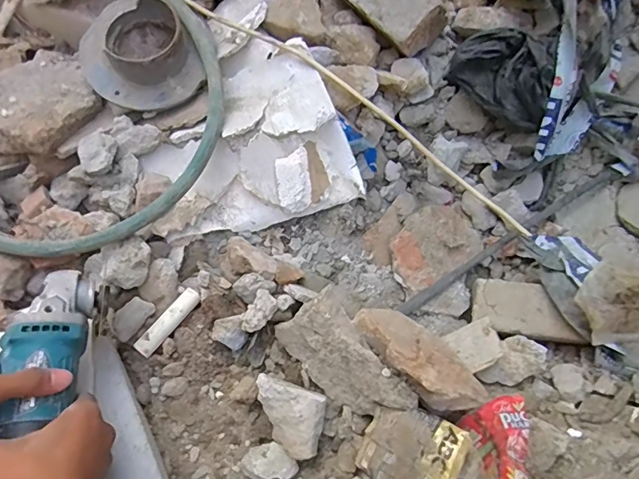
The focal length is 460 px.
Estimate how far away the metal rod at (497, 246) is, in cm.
61.8
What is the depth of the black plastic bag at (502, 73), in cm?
61.3
